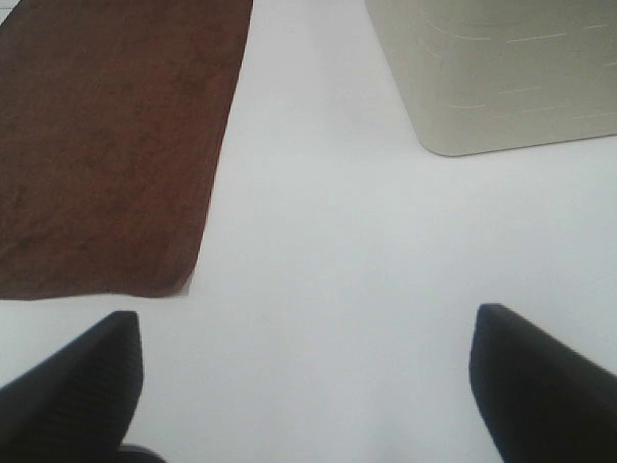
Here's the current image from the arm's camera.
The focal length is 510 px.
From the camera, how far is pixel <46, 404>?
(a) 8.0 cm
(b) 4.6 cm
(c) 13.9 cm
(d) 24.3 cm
a
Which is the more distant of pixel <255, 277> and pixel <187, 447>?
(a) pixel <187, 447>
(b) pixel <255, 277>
b
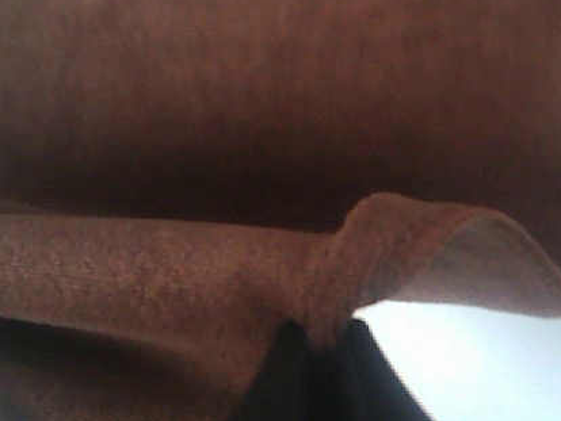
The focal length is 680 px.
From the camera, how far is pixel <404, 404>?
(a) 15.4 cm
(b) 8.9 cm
b
